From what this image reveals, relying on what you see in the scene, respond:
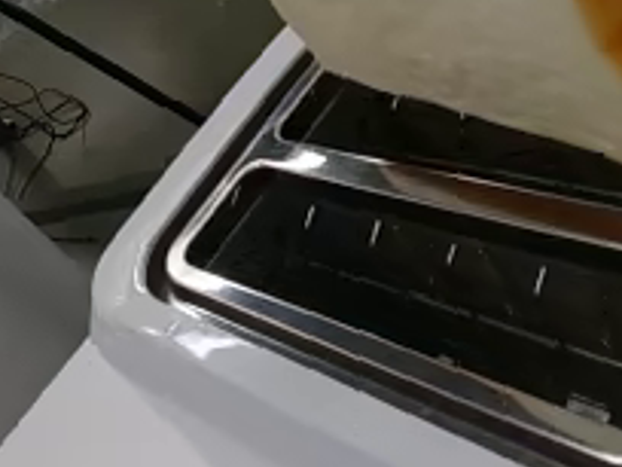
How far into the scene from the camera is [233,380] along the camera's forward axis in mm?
224

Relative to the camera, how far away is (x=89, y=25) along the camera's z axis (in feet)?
9.625

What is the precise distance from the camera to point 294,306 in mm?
231

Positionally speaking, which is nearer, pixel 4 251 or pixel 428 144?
pixel 428 144

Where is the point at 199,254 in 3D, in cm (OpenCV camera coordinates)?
(-3.2, 0.6, 26.5)

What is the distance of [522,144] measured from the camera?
0.771 ft

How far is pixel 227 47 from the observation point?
8.131ft

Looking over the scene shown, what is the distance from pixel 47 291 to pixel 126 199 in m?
0.687

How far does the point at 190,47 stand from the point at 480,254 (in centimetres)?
242.4

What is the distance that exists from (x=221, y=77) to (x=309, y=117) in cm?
216.4

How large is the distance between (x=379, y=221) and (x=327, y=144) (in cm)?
3.0

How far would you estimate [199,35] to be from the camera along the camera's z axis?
2588 mm

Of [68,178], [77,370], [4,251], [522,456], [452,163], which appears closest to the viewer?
[522,456]

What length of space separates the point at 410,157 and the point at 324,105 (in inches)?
1.51

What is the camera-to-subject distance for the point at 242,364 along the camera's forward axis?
22.5 centimetres

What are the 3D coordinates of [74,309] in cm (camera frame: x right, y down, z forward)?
(-39.6, 12.8, 153.6)

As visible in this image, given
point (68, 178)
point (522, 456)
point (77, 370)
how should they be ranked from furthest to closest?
point (68, 178)
point (77, 370)
point (522, 456)

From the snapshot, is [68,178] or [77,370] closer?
[77,370]

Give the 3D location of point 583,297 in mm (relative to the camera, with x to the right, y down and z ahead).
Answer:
(61, 14, 212)

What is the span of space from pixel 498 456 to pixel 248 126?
0.454 ft

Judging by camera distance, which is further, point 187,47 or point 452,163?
point 187,47

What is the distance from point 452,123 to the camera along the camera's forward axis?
250 millimetres

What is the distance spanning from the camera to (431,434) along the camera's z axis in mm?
190
